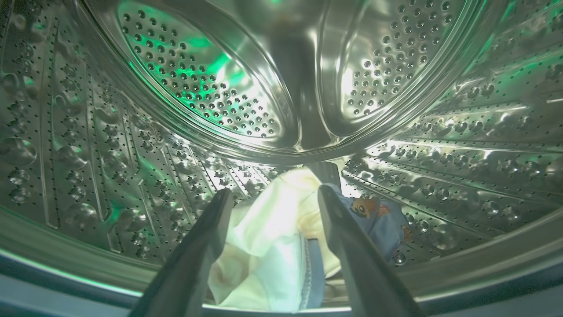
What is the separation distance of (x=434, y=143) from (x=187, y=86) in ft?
1.236

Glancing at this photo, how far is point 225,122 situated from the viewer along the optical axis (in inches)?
15.46

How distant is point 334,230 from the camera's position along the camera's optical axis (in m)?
0.079

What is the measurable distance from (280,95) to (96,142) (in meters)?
0.252

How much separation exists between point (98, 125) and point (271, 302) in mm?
293

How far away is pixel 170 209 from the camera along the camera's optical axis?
29.0 cm

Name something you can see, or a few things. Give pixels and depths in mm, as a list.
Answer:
- blue printed garment (378, 220): 261 mm

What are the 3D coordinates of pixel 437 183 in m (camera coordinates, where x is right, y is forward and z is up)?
(0.191, 0.257, -0.040)

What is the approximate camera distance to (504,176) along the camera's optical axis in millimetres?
202

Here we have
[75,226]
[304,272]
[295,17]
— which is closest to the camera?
[304,272]

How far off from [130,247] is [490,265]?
1.017 ft

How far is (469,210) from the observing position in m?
0.215

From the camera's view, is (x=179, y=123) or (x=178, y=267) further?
(x=179, y=123)

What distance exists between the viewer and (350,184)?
1.124 feet

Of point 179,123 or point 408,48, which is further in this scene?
point 179,123

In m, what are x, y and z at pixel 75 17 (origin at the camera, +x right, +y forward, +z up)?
(-0.249, 0.248, 0.163)

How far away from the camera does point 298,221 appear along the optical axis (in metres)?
0.145

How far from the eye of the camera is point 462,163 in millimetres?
244
